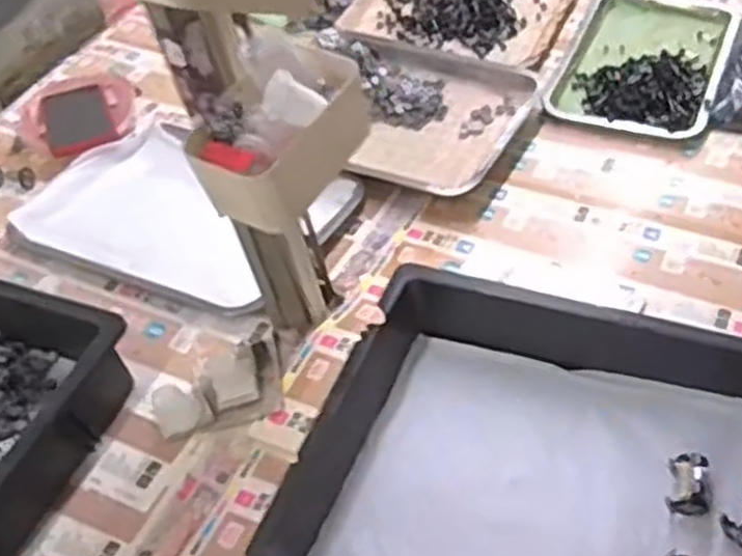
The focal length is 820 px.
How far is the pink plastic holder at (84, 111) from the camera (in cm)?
107.1
